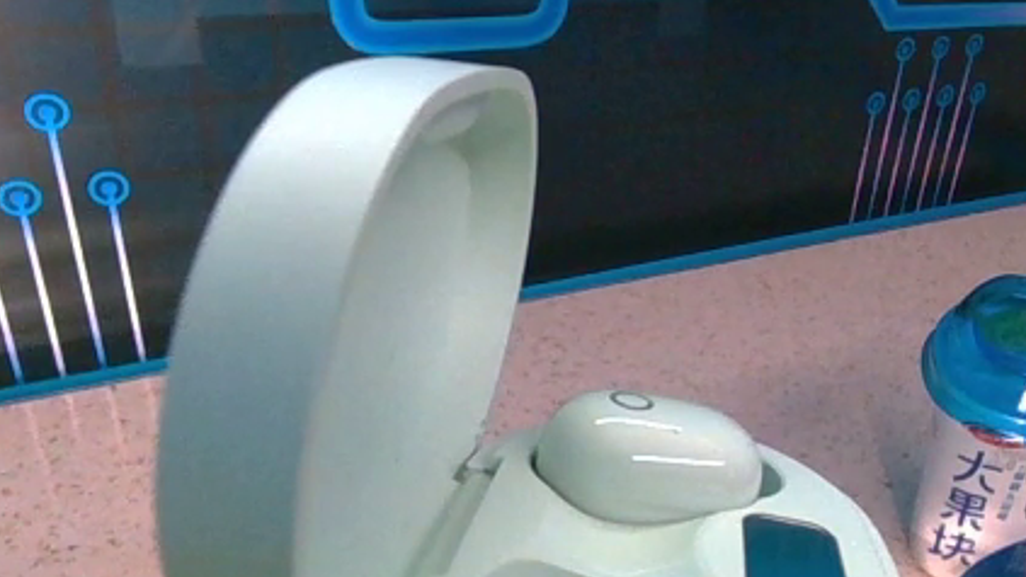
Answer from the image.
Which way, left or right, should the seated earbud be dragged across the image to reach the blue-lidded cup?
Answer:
right
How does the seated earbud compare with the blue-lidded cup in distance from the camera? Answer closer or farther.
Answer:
closer
